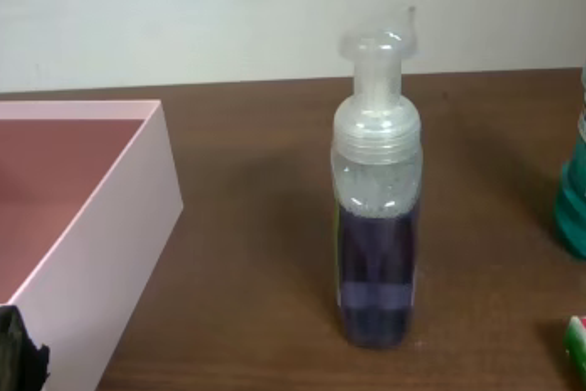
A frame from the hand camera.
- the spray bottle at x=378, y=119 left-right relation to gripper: right
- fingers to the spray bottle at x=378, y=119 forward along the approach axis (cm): 15.4
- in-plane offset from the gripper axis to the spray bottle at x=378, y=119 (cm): right: 3.9, down: 2.4
